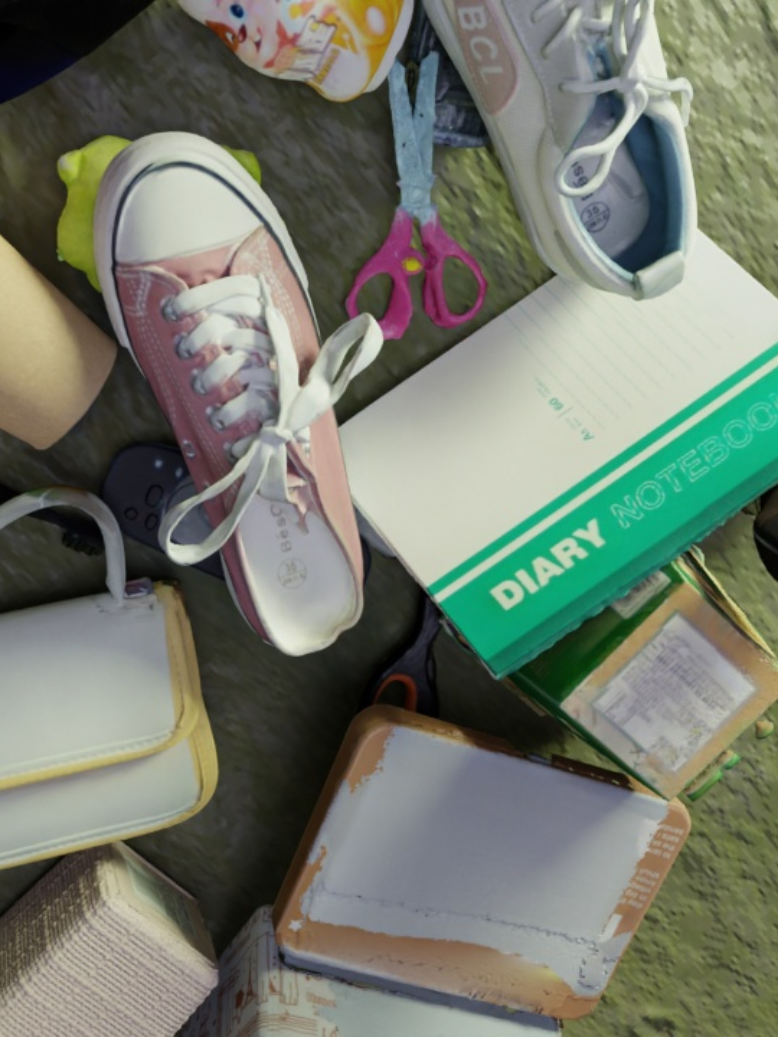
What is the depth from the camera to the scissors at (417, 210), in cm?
60.5
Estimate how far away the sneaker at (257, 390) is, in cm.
56.5
